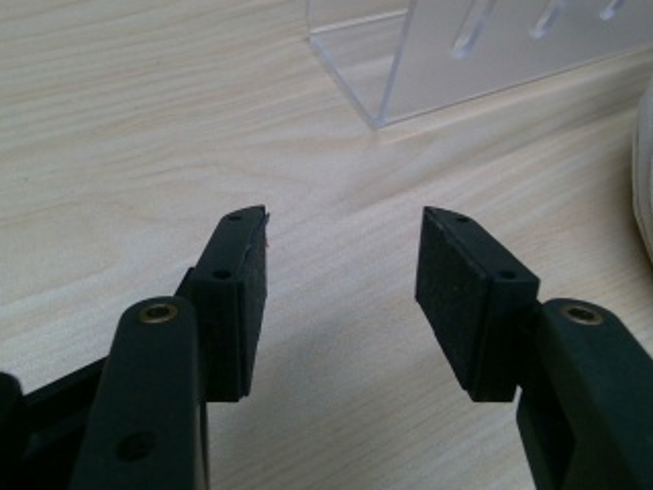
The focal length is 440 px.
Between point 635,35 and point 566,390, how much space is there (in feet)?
0.739

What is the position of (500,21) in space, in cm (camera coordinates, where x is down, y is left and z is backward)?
(-7.9, -6.2, -15.8)

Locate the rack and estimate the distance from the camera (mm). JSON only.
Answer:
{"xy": [451, 52], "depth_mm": 159}

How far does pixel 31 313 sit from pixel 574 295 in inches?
6.65

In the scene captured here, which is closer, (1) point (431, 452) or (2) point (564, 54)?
(1) point (431, 452)

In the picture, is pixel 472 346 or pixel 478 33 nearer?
pixel 472 346

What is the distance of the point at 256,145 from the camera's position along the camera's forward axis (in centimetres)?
16.5

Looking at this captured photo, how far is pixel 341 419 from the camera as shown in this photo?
120 mm

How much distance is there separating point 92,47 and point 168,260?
0.110 m

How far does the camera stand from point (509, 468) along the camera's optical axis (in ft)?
0.389

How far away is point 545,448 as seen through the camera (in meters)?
0.069

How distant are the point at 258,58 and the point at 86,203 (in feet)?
0.314

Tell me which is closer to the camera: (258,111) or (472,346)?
(472,346)

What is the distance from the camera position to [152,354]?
0.062m

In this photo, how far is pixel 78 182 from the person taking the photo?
0.147 m

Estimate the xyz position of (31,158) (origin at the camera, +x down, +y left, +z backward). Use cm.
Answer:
(-3.0, 10.3, -15.0)

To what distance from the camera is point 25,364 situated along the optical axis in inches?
4.56

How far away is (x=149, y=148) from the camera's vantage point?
0.521ft
